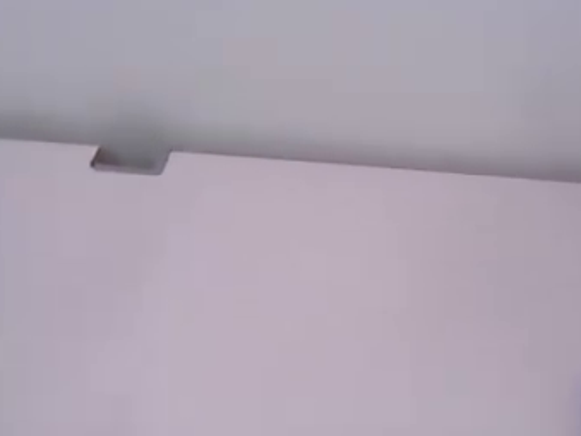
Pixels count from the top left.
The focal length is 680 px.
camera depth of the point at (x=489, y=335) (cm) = 44.5
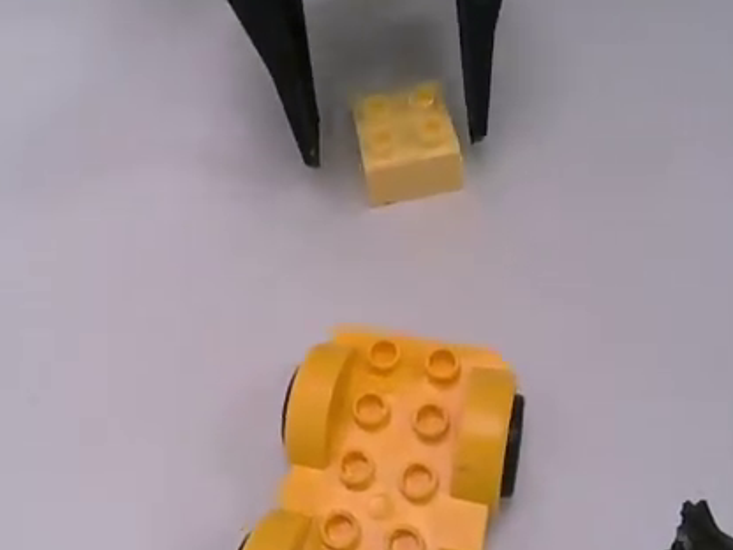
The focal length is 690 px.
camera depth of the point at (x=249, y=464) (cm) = 19.9
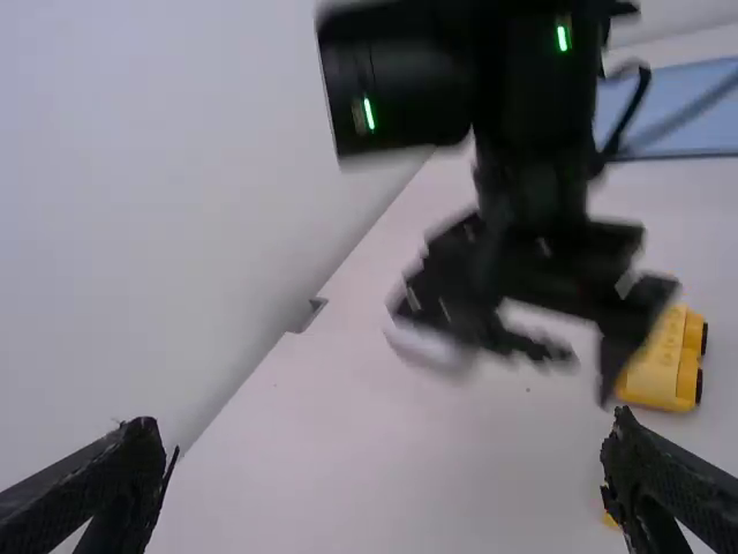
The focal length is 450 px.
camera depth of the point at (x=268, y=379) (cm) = 55.4
